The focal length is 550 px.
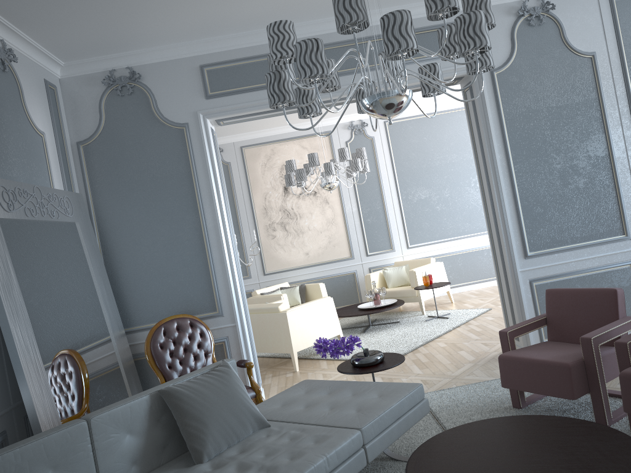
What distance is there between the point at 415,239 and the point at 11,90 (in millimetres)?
5628

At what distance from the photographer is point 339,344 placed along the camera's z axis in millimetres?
3201

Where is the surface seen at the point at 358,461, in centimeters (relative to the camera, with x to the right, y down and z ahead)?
(18, 97, 227)

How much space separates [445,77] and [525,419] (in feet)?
8.53

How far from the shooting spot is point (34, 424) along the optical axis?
97.5 inches

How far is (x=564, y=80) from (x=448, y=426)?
2708 millimetres

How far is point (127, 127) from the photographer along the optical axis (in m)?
4.00

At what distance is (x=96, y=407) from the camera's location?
313cm

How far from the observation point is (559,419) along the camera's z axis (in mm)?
2367

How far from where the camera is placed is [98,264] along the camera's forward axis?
379 cm

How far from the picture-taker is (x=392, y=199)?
7734mm

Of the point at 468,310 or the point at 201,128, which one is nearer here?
the point at 201,128

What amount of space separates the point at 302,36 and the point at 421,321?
11.5ft

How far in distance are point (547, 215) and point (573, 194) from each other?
25 centimetres

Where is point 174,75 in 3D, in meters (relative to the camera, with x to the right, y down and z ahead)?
(-1.04, -1.12, 4.02)

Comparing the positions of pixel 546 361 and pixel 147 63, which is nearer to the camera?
pixel 546 361

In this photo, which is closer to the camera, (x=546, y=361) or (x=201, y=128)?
(x=546, y=361)

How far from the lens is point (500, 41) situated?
411 cm

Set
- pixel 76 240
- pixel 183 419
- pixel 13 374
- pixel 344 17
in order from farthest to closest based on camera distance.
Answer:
pixel 76 240, pixel 13 374, pixel 183 419, pixel 344 17

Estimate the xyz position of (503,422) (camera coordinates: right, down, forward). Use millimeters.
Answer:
(840, 874, 2445)

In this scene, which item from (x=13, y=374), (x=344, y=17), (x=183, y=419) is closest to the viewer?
(x=344, y=17)

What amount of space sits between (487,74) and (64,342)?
339 cm

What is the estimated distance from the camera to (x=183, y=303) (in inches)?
157
